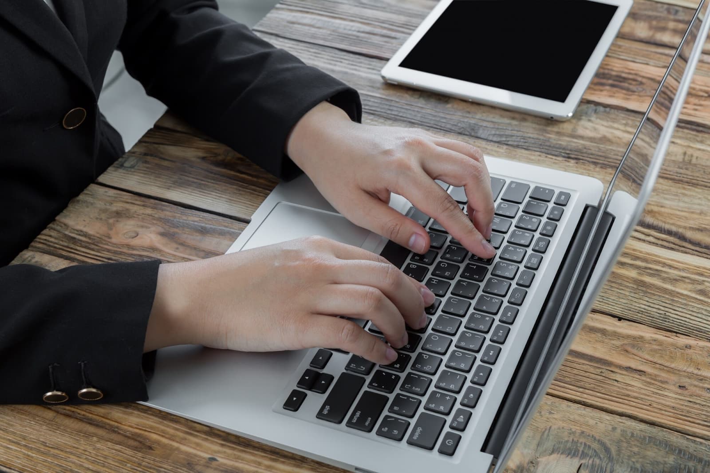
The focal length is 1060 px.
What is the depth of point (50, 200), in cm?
84.5
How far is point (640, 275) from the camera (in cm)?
73.5
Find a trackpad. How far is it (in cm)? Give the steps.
Pixel: (305, 226)
Opposite edges: (258, 227), (369, 231)
Apparent span = √((369 - 258)² + (231 - 227)²) = 111 px
Actual span ≈ 8.3 cm
Distance from the camera = focal length × actual span / apparent span = 1060 × 8.3 / 111 = 79.3 cm
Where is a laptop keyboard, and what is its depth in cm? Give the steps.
Pixel: (450, 329)
Opposite edges: (360, 431), (550, 188)
Apparent span = √((550 - 360)² + (431 - 188)²) = 308 px
Actual span ≈ 19.9 cm
Distance from the camera = focal length × actual span / apparent span = 1060 × 19.9 / 308 = 68.5 cm
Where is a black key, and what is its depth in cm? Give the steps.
Pixel: (341, 398)
Opposite edges: (325, 419), (356, 375)
Apparent span = √((356 - 325)² + (419 - 375)²) = 54 px
Actual span ≈ 3.4 cm
Distance from the camera = focal length × actual span / apparent span = 1060 × 3.4 / 54 = 66.7 cm
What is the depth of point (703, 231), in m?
0.76
